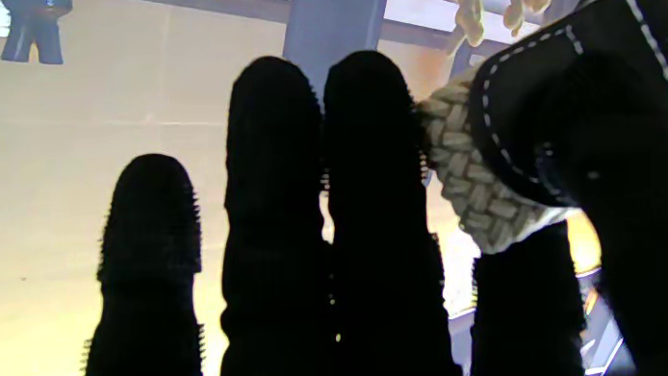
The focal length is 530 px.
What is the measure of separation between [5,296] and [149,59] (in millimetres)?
175

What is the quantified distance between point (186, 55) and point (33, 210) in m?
0.134

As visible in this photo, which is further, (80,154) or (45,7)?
(80,154)

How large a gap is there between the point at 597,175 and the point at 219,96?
33.1 centimetres

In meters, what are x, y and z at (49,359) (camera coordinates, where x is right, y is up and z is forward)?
(-0.195, -0.117, 0.384)

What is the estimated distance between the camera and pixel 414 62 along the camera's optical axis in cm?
46.5

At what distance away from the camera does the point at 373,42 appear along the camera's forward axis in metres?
0.431

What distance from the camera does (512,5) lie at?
51.0cm

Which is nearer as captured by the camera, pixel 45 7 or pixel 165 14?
pixel 45 7

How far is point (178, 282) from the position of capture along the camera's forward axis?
0.112m

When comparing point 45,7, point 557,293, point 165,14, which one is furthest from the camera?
point 165,14

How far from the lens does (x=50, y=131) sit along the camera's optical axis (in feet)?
1.067

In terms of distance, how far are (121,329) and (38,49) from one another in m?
0.256

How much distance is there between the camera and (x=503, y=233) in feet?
0.348

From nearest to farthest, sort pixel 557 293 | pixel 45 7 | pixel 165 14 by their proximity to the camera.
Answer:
pixel 557 293, pixel 45 7, pixel 165 14

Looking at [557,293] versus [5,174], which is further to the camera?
[5,174]

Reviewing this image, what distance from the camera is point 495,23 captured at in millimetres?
505

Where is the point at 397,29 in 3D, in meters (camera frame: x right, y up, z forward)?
(0.055, 0.136, 0.440)

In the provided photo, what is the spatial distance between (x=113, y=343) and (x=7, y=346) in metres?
0.317

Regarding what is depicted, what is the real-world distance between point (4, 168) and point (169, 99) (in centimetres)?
10.2

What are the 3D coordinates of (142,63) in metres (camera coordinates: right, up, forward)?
(-0.119, 0.079, 0.338)

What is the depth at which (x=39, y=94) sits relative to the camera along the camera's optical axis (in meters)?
0.314

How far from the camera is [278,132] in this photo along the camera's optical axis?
0.326 feet
